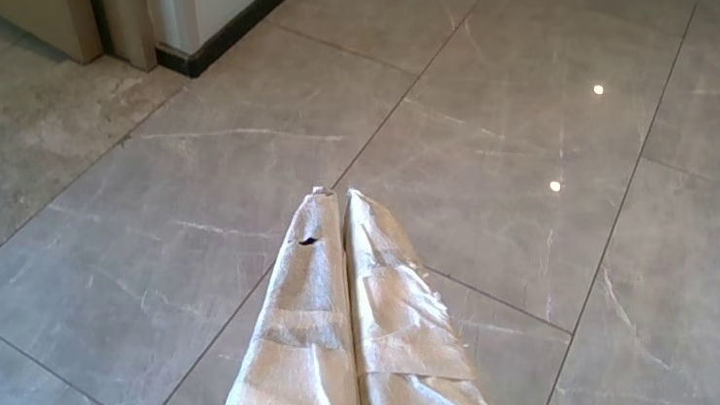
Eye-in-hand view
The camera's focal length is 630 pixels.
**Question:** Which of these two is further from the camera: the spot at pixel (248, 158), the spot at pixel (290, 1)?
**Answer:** spot at pixel (290, 1)

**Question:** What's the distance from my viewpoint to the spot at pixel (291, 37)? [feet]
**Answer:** 4.3

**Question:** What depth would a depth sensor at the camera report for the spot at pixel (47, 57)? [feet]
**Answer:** 4.0

